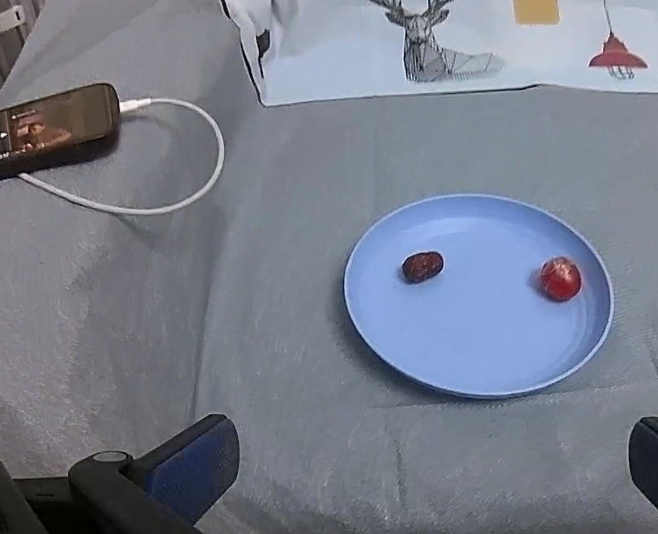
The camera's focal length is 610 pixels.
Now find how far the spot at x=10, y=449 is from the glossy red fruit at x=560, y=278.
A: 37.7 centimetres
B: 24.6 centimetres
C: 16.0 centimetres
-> A
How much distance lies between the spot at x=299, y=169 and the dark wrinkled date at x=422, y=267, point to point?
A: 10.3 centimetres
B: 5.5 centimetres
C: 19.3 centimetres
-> C
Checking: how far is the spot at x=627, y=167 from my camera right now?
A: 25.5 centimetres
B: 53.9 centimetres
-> B
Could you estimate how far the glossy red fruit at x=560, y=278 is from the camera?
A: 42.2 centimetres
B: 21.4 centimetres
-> A
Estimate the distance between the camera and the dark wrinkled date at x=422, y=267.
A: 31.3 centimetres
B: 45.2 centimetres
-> B
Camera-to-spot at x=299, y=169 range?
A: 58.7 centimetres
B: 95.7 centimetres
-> A
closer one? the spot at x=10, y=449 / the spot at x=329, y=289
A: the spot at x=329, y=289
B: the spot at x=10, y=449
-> B
